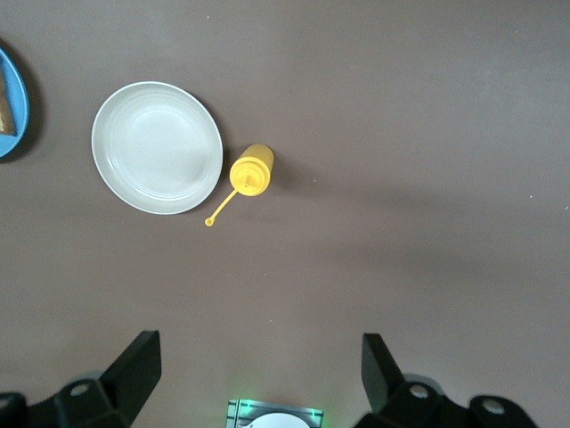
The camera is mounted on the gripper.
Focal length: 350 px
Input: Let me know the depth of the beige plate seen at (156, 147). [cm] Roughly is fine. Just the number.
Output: 53
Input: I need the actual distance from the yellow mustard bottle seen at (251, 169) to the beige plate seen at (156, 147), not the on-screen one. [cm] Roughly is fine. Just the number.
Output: 22
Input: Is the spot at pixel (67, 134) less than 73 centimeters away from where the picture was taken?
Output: Yes
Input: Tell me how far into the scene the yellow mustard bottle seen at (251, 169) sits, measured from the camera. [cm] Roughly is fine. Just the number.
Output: 39
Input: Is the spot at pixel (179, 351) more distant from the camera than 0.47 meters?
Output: Yes
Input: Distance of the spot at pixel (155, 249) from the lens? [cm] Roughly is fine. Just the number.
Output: 59
